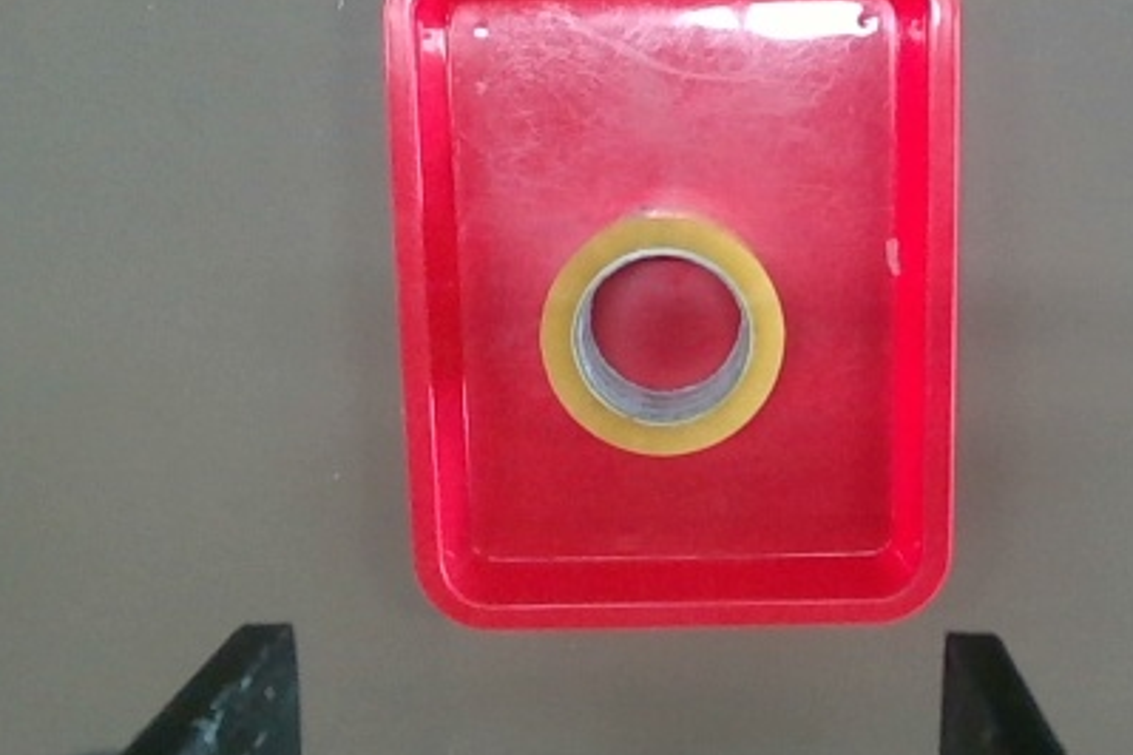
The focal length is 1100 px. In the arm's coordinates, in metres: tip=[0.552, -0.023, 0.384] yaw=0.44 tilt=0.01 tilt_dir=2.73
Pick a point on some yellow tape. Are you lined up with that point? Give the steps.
Yellow tape: at (663, 333)
Going straight down, the gripper lands at: (680, 296)
Gap right in the picture ≈ -0.009 m
Gap up in the picture ≈ -0.019 m
Picture right, in the arm's axes = (cos(yaw), sin(yaw)) = (cos(0.44), sin(0.44)) = (0.905, 0.426)
Picture up, in the arm's axes = (-sin(yaw), cos(yaw)) = (-0.426, 0.905)
Move = gap right × picture right + gap up × picture up = -0.009 × (0.905, 0.426) + (-0.019) × (-0.426, 0.905) = (0.000, -0.021) m
Target = tip + move = (0.552, -0.023) + (0.000, -0.021) = (0.552, -0.044) m
Distance to move = √(0.000² + (-0.021)²) = 0.021 m
Lined up (within 0.02 m)? 0.021 ≥ 0.02, so no
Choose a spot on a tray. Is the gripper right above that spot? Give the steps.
Tray: at (441, 288)
Going straight down, the gripper lands at: (680, 296)
Gap right in the picture ≈ -0.116 m
Gap up in the picture ≈ 0.007 m
Picture right, in the arm's axes = (cos(yaw), sin(yaw)) = (cos(0.44), sin(0.44)) = (0.905, 0.426)
Picture up, in the arm's axes = (-sin(yaw), cos(yaw)) = (-0.426, 0.905)
Move = gap right × picture right + gap up × picture up = -0.116 × (0.905, 0.426) + 0.007 × (-0.426, 0.905) = (-0.108, -0.043) m
Target = tip + move = (0.552, -0.023) + (-0.108, -0.043) = (0.444, -0.066) m
Distance to move = √((-0.108)² + (-0.043)²) = 0.116 m
Lined up (within 0.02 m)? 0.116 ≥ 0.02, so no
